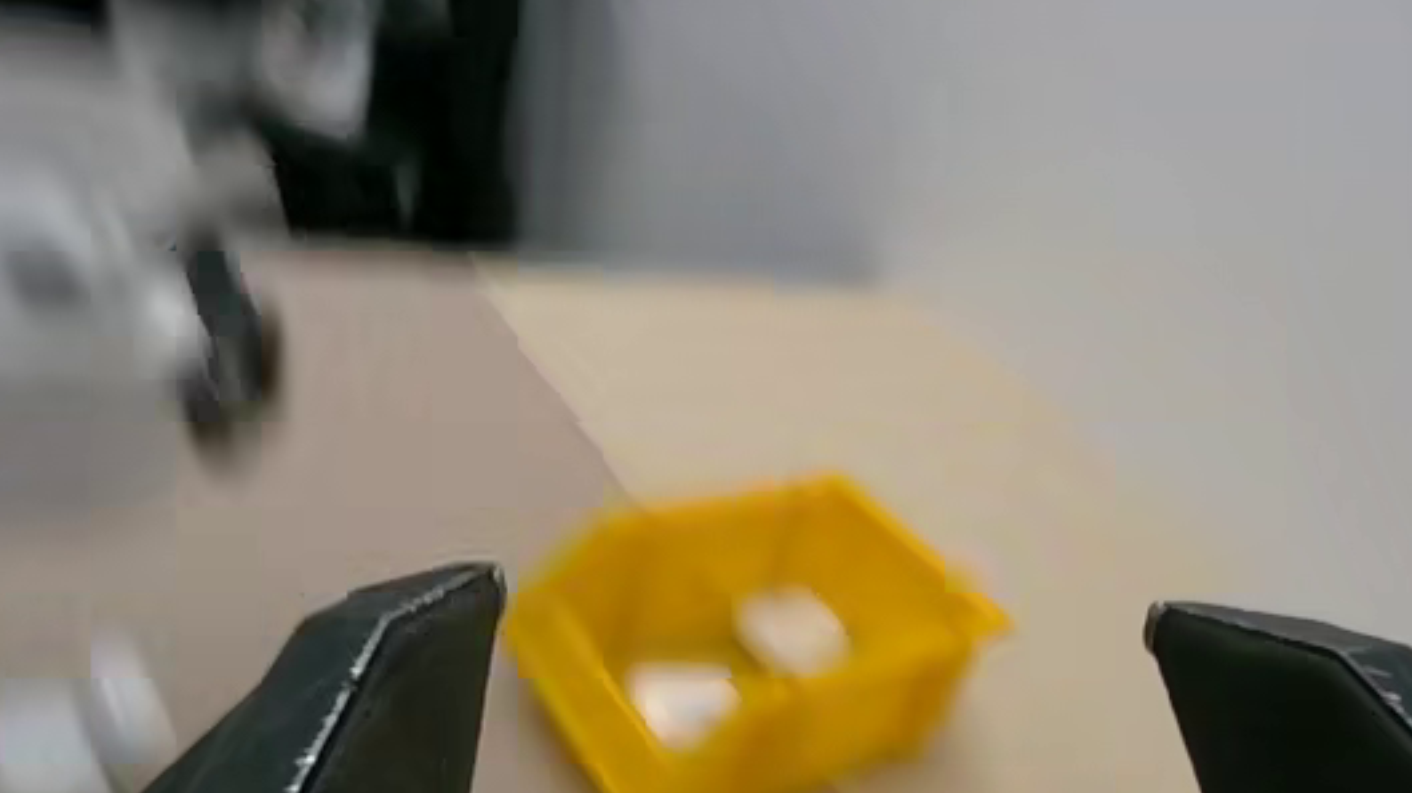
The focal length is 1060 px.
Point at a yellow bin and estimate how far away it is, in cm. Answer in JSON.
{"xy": [647, 588], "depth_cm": 43.1}
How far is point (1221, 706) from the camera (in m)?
0.09
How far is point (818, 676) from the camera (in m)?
0.37
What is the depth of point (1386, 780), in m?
0.07
